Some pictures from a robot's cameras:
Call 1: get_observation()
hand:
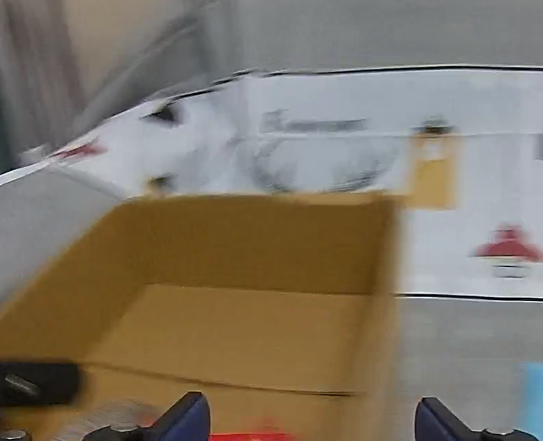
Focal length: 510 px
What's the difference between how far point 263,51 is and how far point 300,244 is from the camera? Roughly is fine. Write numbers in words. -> Twenty-two centimetres.
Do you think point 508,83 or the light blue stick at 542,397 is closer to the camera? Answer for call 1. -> The light blue stick at 542,397.
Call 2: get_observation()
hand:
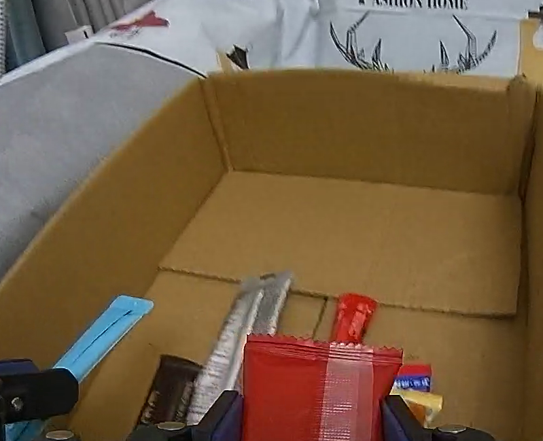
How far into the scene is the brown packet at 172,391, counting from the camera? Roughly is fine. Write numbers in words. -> Twenty-eight centimetres.
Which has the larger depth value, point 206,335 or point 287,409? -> Point 206,335.
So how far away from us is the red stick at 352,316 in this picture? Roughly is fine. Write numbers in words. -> Thirty-one centimetres.
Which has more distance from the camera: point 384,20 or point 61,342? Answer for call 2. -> Point 384,20.
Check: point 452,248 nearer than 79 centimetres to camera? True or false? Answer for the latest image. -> True.
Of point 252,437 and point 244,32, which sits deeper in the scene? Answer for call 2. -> Point 244,32.
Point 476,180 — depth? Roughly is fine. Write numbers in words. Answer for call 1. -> Fifty-seven centimetres.
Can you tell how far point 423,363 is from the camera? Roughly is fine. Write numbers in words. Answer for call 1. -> Forty-one centimetres.
